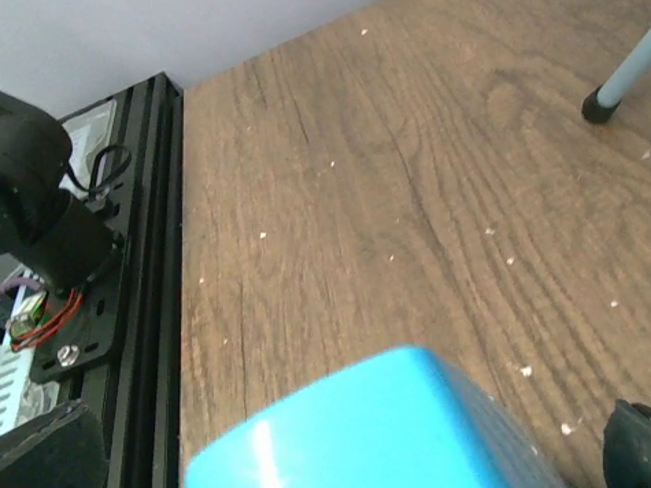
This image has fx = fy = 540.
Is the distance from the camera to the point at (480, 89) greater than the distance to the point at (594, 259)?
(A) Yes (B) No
A
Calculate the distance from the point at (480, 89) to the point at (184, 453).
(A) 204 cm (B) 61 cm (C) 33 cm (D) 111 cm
C
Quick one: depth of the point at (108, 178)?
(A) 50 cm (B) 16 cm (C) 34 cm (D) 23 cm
A
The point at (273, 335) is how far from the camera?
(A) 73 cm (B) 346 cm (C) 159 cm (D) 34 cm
D
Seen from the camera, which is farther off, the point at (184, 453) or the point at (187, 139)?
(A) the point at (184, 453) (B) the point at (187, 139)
B
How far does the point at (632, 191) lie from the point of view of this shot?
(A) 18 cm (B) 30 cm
B
